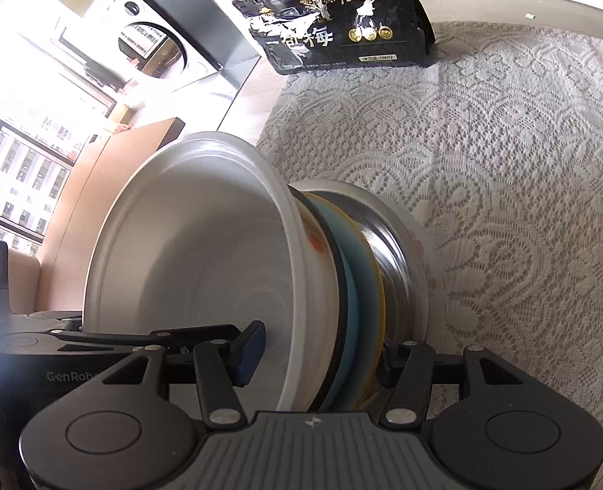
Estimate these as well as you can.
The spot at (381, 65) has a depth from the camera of 0.308 meters.
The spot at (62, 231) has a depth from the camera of 0.415 meters.
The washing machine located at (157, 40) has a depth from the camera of 1.338 meters.
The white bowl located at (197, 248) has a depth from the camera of 0.183 meters.
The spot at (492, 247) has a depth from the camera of 0.198 meters.
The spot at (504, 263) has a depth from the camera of 0.190 meters.
